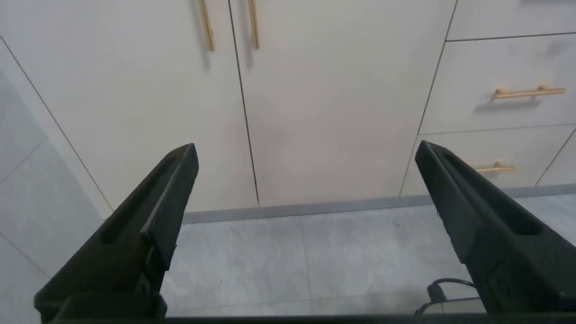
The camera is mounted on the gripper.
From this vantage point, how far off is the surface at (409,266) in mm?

819 mm.

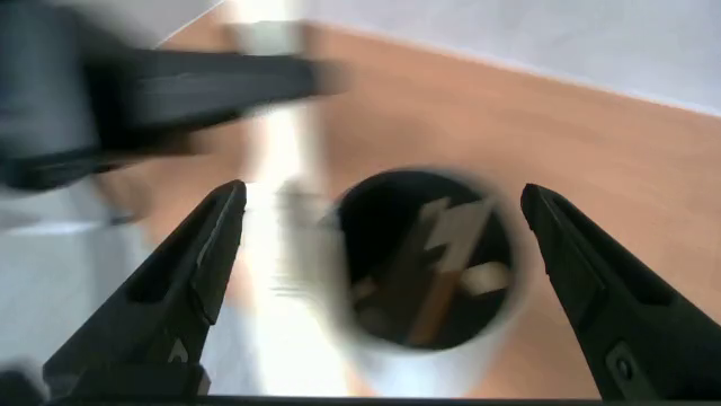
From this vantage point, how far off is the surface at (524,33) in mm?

587 mm.

